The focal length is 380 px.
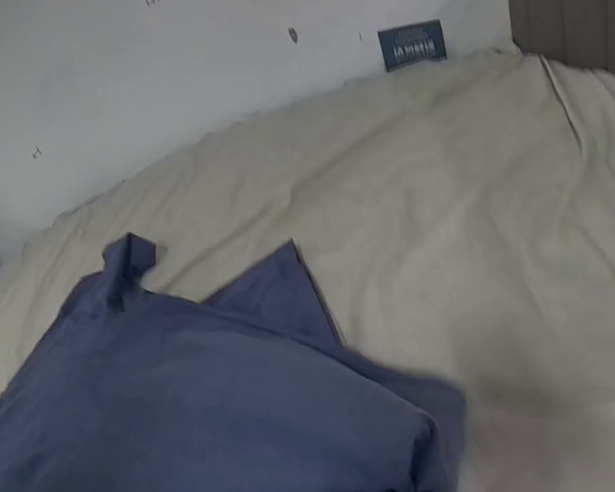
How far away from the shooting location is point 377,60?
1023mm

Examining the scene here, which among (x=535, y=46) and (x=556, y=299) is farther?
(x=535, y=46)

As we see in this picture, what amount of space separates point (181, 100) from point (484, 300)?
112.3 centimetres

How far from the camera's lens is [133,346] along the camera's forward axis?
1.207 feet

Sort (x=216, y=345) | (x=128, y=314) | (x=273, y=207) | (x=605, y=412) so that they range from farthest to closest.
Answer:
(x=273, y=207) > (x=128, y=314) > (x=216, y=345) > (x=605, y=412)

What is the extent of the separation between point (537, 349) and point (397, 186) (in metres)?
0.247

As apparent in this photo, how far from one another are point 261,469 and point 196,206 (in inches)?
18.38

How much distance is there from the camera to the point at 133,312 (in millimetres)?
412

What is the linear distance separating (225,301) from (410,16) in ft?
3.198

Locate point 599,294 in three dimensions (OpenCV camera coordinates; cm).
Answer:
(20.7, 2.6, 21.2)

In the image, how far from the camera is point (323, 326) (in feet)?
0.947

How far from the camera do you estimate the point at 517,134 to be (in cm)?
41.0

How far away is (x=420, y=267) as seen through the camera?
303mm

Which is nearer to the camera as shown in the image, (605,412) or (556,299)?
(605,412)

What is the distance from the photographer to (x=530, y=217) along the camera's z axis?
0.972 feet

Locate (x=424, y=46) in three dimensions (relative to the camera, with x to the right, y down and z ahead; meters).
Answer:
(0.293, -0.596, 0.987)

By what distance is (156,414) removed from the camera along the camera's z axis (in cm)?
28.7

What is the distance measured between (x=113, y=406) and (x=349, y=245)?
276 mm

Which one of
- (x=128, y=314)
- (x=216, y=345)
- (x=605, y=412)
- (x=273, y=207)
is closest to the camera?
(x=605, y=412)

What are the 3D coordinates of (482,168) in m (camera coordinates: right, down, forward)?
(0.183, -0.092, 0.378)

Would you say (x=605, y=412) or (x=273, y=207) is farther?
(x=273, y=207)

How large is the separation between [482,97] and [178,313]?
0.531 m

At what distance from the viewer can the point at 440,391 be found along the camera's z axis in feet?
0.684
